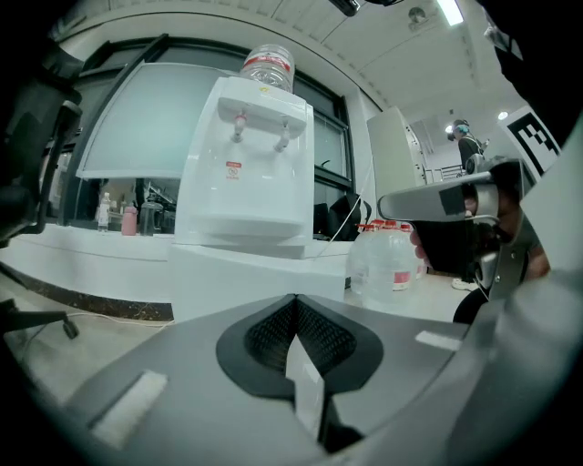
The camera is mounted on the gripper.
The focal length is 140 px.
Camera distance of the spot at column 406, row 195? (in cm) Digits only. 9.3
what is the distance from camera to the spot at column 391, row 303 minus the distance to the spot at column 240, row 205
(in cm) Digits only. 28.4
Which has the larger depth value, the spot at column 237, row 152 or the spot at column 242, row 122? spot at column 237, row 152
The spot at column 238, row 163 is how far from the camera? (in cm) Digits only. 28.1
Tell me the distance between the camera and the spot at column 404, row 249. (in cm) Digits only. 56.7
